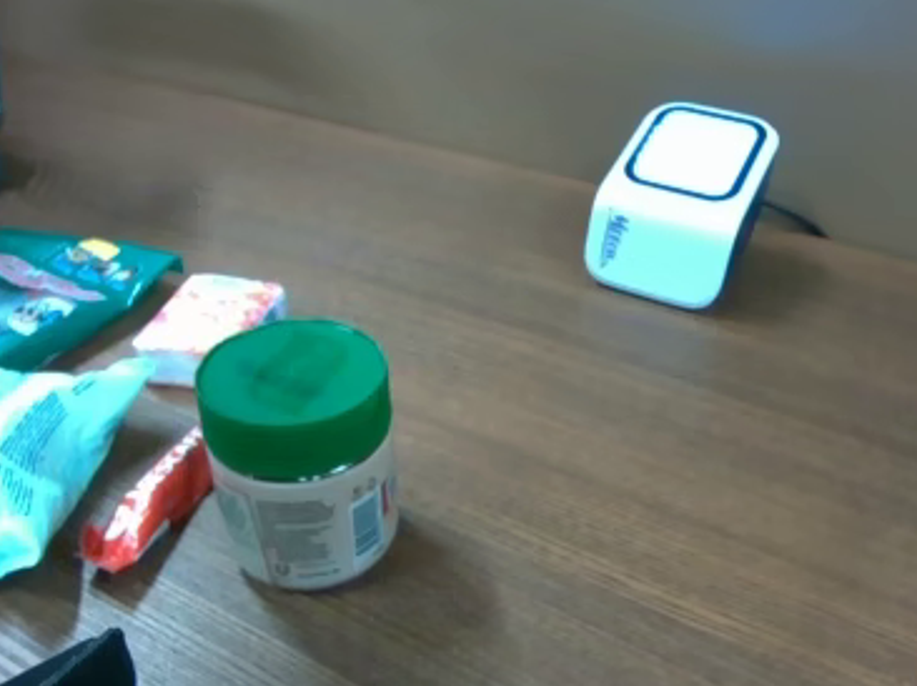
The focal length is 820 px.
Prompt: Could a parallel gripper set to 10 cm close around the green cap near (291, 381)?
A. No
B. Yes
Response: B. Yes

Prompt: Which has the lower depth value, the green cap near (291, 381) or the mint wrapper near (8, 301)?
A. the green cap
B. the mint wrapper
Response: A. the green cap

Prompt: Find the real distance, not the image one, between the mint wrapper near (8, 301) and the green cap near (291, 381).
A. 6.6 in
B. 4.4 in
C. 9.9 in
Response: C. 9.9 in

